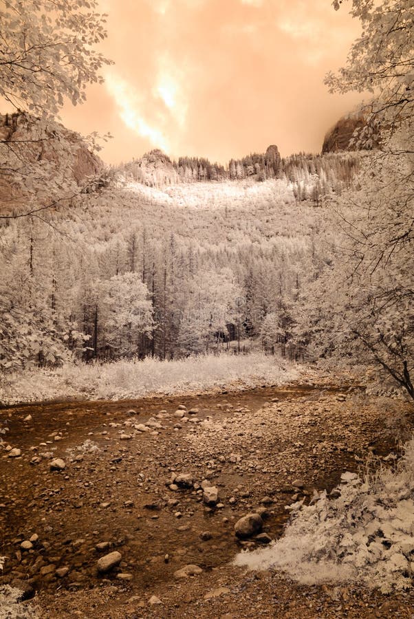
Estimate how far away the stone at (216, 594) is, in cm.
398.2
